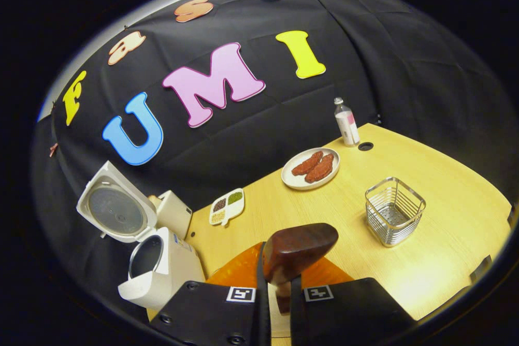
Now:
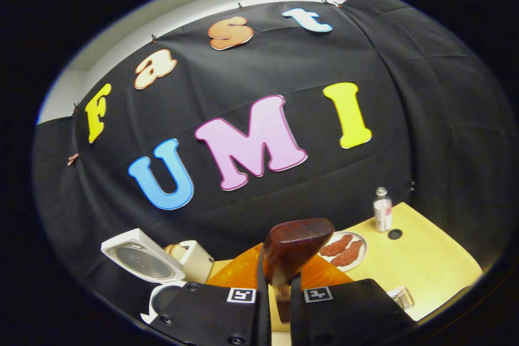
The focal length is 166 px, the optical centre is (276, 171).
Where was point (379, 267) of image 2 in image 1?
[358, 176]
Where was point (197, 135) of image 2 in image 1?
[164, 84]
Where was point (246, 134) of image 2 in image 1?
[208, 74]
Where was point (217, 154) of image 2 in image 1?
[183, 96]
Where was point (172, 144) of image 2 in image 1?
[142, 97]
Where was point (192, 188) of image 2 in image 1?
[162, 134]
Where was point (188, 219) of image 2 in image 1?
[160, 169]
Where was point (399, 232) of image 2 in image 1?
[371, 145]
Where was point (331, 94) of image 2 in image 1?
[283, 38]
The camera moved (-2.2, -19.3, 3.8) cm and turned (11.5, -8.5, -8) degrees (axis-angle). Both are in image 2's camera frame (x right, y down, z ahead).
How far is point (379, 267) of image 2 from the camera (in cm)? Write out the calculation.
Same point in image 1: (358, 176)
Lens distortion: too large to triangulate
Estimated depth: about 34.4 cm
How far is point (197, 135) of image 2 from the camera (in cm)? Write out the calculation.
Same point in image 1: (164, 84)
Lens distortion: too large to triangulate
Estimated depth: about 56.4 cm
